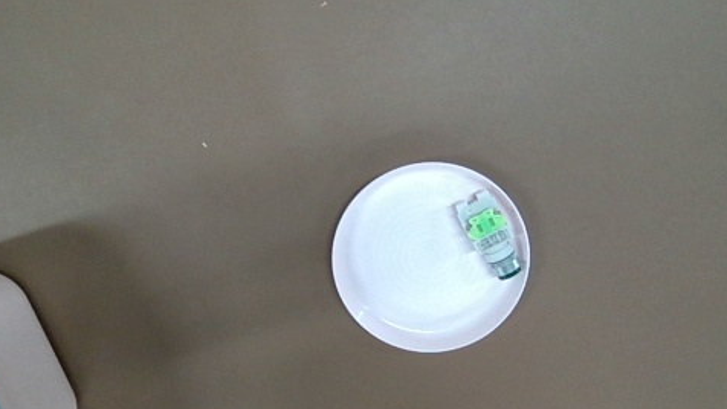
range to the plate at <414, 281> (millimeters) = 573
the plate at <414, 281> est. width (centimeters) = 18.4
